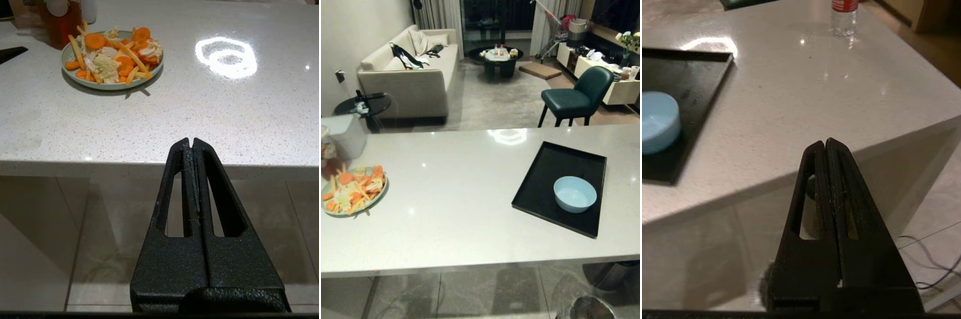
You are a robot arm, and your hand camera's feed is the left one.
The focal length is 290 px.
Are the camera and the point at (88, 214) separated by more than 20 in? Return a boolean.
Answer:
true
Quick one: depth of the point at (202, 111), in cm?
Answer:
Maybe 49.6 cm.
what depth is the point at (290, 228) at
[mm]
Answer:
About 1295 mm.
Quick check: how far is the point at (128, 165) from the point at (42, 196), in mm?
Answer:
Just about 437 mm.
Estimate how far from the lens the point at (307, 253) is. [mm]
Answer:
1218 mm.
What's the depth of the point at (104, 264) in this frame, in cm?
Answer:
It's 116.7 cm away.
